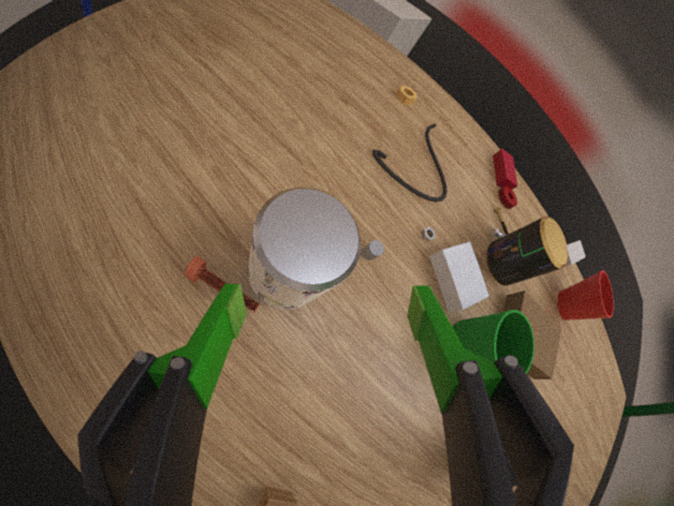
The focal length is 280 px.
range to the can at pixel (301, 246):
176 mm
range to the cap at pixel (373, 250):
298 mm
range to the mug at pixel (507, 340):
299 mm
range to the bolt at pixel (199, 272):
235 mm
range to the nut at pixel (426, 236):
344 mm
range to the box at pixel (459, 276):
318 mm
